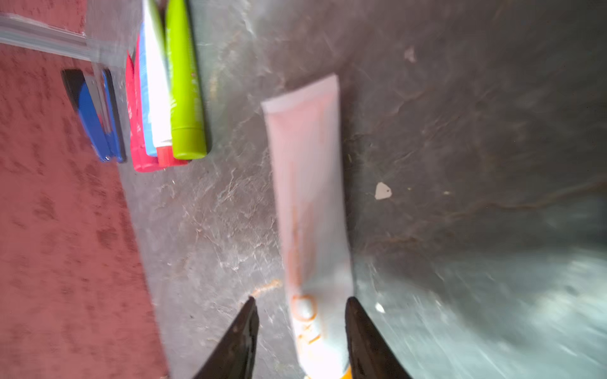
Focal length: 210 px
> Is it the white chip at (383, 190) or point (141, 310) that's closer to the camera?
the white chip at (383, 190)
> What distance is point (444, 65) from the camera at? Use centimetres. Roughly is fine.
9 centimetres
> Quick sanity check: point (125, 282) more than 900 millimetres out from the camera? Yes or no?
no
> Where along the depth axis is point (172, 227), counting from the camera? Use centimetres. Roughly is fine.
30 centimetres
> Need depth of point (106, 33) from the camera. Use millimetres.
362 millimetres
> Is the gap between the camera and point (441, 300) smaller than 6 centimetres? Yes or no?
no
